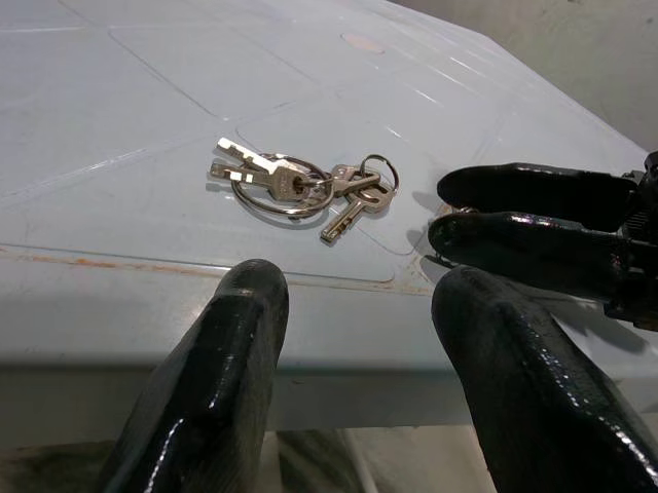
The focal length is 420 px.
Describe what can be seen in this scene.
A bunch of silver-coloured metal keys on rings lies on a pale, scuffed surface with some rusty-looking marks. Two dark gripper fingers reach in from the bottom edge, and another pair of glossy dark fingers comes in from the right.

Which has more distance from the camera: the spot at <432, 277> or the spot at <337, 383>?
The spot at <432, 277>

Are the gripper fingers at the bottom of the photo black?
Yes, they are black.

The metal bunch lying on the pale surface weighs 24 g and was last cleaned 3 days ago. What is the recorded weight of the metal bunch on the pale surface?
24 g

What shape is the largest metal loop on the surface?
A round ring

